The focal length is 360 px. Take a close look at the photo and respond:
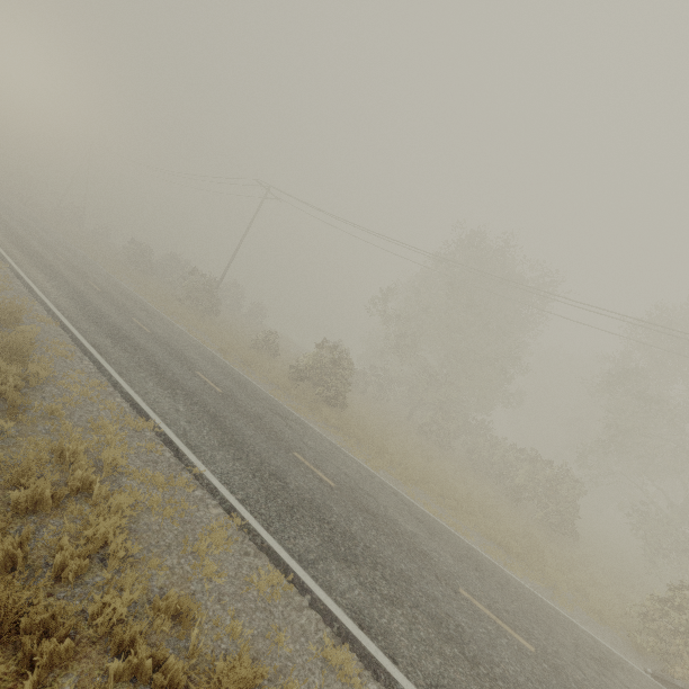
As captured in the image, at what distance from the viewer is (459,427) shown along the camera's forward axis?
24942mm

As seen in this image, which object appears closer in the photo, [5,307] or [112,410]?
[112,410]

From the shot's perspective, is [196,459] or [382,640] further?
[196,459]

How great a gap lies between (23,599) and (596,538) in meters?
27.6

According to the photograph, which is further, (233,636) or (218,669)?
(233,636)

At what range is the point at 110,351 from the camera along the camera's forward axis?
12.4m

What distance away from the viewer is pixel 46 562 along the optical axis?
482 centimetres

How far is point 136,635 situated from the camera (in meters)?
4.23

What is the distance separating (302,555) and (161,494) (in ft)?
9.98

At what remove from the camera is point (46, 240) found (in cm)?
2694

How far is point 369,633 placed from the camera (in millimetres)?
6052

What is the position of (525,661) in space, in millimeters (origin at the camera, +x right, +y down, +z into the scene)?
(3656, 6422, 7149)

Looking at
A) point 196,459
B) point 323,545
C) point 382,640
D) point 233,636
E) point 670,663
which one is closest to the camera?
point 233,636

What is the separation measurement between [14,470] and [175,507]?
255cm

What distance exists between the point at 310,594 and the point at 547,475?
16.6 meters

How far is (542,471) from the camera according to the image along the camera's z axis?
20.3 meters

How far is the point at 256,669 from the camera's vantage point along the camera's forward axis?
4101 millimetres

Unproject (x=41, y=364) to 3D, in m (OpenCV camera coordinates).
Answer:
(-7.73, 0.52, 9.22)

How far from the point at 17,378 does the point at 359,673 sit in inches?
357

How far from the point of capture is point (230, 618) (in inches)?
208

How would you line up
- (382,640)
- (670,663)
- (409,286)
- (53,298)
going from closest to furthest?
(382,640)
(670,663)
(53,298)
(409,286)
